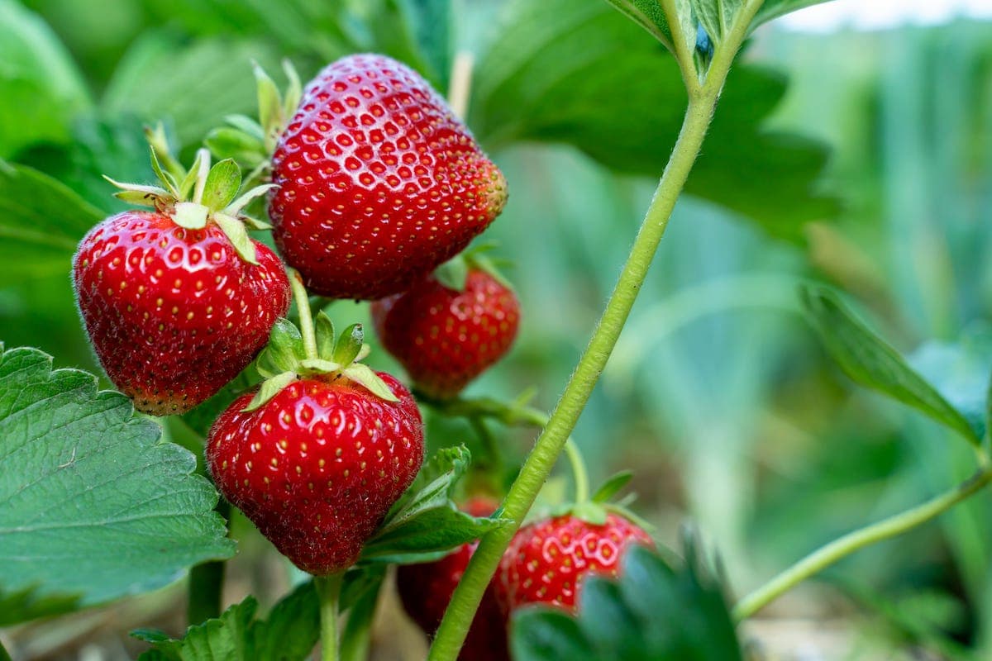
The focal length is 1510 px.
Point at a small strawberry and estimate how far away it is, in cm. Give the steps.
Position in the image: (178, 287)
Endpoints: (155, 414), (203, 150)
Apparent size = √((203 − 155)² + (414 − 150)²) = 268 px
Physical size ≈ 4.1 cm
Distance = focal length × physical size ÷ apparent size = 1510 × 4.1 ÷ 268 = 23.1 cm
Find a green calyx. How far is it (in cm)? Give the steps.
Position in the image: (198, 194)
Endpoints: (105, 177), (268, 228)
Apparent size = √((268 − 105)² + (228 − 177)²) = 171 px
Physical size ≈ 2.6 cm
Distance = focal length × physical size ÷ apparent size = 1510 × 2.6 ÷ 171 = 23.0 cm
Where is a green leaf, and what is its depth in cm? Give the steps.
Position in the image: (877, 362)
Endpoints: (802, 294), (980, 443)
Apparent size = √((980 − 802)² + (443 − 294)²) = 232 px
Physical size ≈ 4.3 cm
Distance = focal length × physical size ÷ apparent size = 1510 × 4.3 ÷ 232 = 28.0 cm
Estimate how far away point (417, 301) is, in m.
0.287
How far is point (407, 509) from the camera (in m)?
0.234
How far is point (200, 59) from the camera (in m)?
0.352
